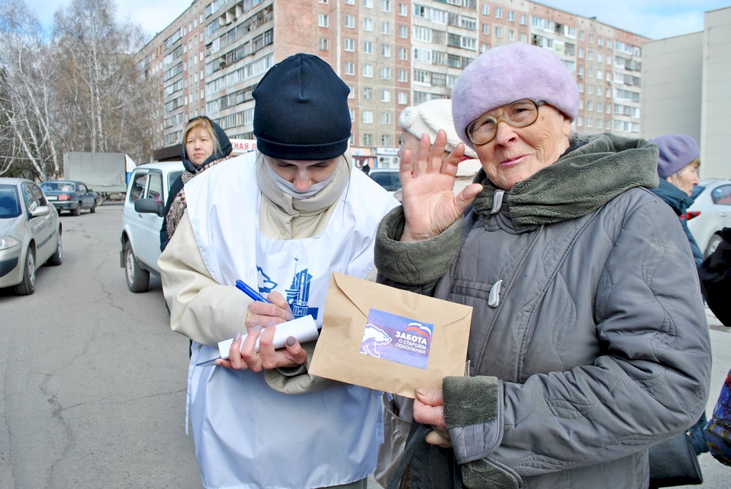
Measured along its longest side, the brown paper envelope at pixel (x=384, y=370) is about 8.6 in.
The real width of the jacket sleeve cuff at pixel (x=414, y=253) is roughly 5.0 in.
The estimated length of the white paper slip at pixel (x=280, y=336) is 8.1 in.
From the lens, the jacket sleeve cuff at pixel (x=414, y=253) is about 45.1 in away.
